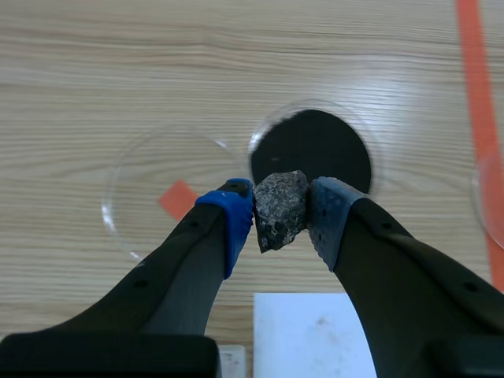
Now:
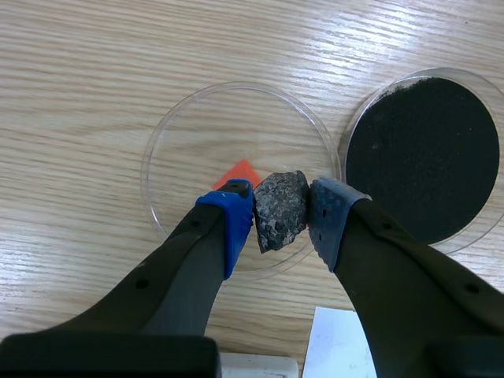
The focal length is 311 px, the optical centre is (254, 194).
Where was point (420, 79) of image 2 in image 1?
[297, 112]
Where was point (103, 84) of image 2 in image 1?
[78, 142]
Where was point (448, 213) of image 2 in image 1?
hidden
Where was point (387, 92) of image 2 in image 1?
[275, 122]
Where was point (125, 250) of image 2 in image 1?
[91, 261]
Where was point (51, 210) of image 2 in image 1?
[34, 235]
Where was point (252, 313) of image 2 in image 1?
hidden
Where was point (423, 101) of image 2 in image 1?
[302, 124]
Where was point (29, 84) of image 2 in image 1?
[27, 148]
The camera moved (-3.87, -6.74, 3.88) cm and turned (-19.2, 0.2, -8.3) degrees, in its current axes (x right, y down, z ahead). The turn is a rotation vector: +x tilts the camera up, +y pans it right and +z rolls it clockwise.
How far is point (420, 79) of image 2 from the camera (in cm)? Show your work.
Match in image 1: (297, 112)
Lens distortion: small
Corrected for the turn = (297, 112) rotated by (19.2, -0.2, 8.3) degrees = (324, -6)
Shift in x = 324 − 420 = -96 px
Pixels from centre = 324 − 254 = 70 px
Depth = (focal length × move right − pixels from centre × move ahead) ÷ shift = (311 × (-3.87) − 70 × 3.88) ÷ (-96) = (-1203.57 − 271.6) ÷ (-96) = -1475.17 ÷ (-96) = 15.4 cm
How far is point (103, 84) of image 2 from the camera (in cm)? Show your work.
Match in image 1: (78, 142)
Lens distortion: small
Corrected for the turn = (78, 142) rotated by (19.2, -0.2, 8.3) degrees = (71, -7)
Shift in y = -7 − 84 = -91 px
Pixels from centre = -7 − 194 = -201 px
Depth = (focal length × move down − pixels from centre × move ahead) ÷ shift = (311 × (-6.74) − (-201) × 3.88) ÷ (-91) = (-2096.14 − (-779.88)) ÷ (-91) = -1316.26 ÷ (-91) = 14.5 cm
